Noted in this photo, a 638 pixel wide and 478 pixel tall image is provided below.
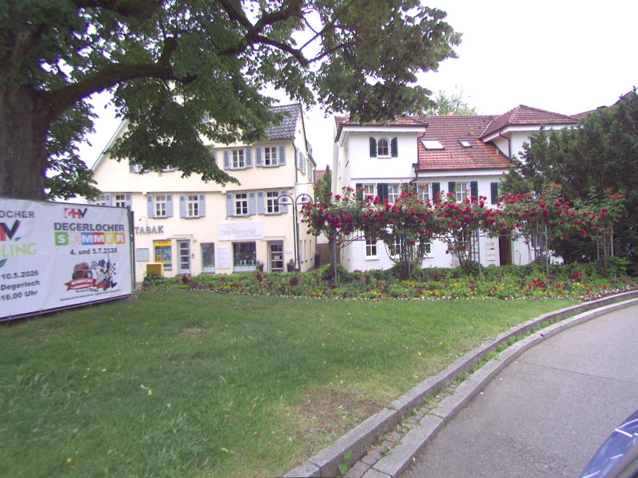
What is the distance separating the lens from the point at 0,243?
5848 mm

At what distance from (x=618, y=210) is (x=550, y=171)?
2362 mm

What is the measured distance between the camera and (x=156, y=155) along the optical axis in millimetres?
10407

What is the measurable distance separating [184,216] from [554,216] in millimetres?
17875

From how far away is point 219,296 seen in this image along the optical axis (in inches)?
361

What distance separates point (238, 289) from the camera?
421 inches

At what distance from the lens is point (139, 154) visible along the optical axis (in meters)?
11.8

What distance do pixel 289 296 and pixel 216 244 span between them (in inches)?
540

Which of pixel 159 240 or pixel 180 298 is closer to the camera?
pixel 180 298

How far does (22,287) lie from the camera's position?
6125 millimetres

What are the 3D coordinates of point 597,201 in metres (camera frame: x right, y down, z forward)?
(9.18, -1.19, 13.29)

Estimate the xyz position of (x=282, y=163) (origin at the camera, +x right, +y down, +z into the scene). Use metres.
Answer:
(-2.02, -3.96, 21.38)

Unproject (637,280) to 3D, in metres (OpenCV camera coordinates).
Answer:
(9.55, 1.19, 12.10)

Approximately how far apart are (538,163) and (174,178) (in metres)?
17.9

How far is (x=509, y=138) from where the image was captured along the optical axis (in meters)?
22.8

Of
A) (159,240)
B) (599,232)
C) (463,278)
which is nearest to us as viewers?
(463,278)

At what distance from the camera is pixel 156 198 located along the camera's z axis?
22746 millimetres

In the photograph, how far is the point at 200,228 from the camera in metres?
22.2

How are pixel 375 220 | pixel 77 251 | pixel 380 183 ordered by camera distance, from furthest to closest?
pixel 380 183
pixel 375 220
pixel 77 251

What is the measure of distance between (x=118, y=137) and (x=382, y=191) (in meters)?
13.3

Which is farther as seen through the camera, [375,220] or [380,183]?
[380,183]

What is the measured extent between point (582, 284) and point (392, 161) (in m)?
12.4

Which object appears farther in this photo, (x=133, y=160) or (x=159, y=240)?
(x=159, y=240)
